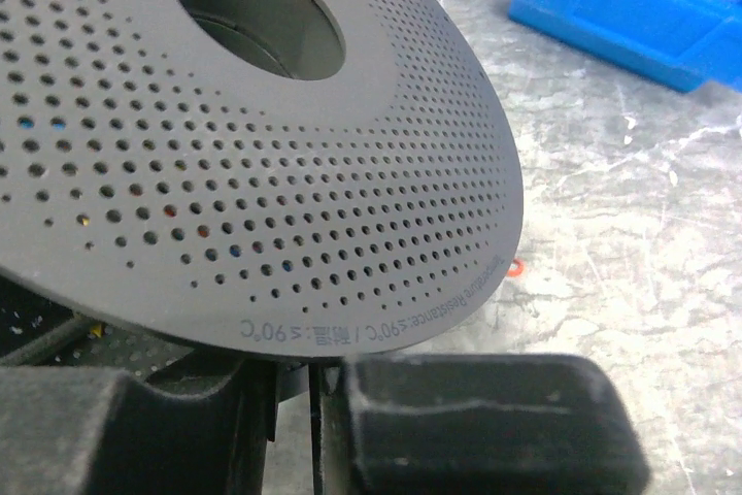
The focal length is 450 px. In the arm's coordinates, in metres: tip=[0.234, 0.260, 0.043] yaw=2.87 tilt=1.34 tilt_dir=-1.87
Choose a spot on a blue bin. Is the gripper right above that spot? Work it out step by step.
Blue bin: pixel (670, 38)
Where the gripper would land: (295, 301)
Gap right in the picture: about 0.207 m
Gap up in the picture: about 0.166 m
Picture right, in the arm's axes = (cos(yaw), sin(yaw)) = (cos(2.87), sin(2.87)) = (-0.963, 0.268)
Picture up, in the arm's axes = (-sin(yaw), cos(yaw)) = (-0.268, -0.963)
Move = gap right * picture right + gap up * picture up = 0.207 * (-0.963, 0.268) + 0.166 * (-0.268, -0.963) = (-0.244, -0.104) m
Target = tip + move = (0.234, 0.260) + (-0.244, -0.104) = (-0.010, 0.156) m
Distance to move = sqrt((-0.244)^2 + (-0.104)^2) = 0.265 m
Lined up (within 0.02 m)? 0.265 >= 0.02, so no
